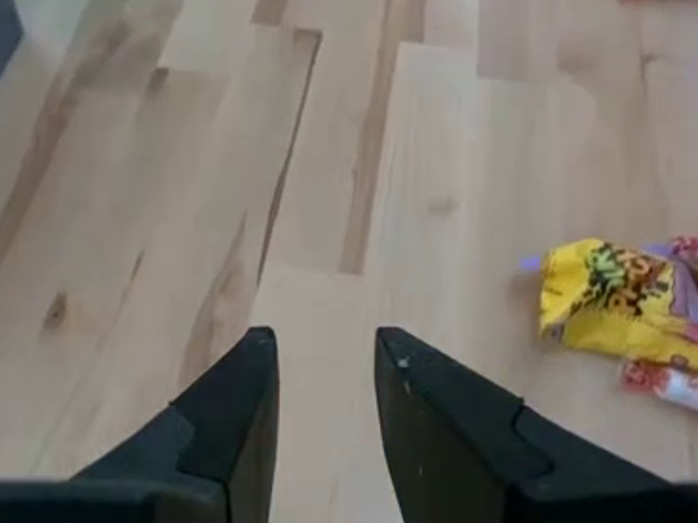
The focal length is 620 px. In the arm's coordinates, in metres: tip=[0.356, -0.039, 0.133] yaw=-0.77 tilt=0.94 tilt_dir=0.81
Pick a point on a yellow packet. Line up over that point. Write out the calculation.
Yellow packet: at (622, 309)
Going straight down, the gripper lands at: (304, 509)
Offset right in the picture ≈ 0.126 m
Offset up in the picture ≈ 0.069 m
Picture right, in the arm's axes = (cos(yaw), sin(yaw)) = (cos(-0.77), sin(-0.77)) = (0.718, -0.696)
Picture up, in the arm's axes = (-sin(yaw), cos(yaw)) = (0.696, 0.718)
Move = offset right × picture right + offset up × picture up = 0.126 × (0.718, -0.696) + 0.069 × (0.696, 0.718) = (0.138, -0.038) m
New position = tip + move = (0.356, -0.039) + (0.138, -0.038) = (0.494, -0.077) m
Distance to move = √(0.138² + (-0.038)²) = 0.143 m
Lined up before moving (within 0.02 m)? 0.143 ≥ 0.02, so no
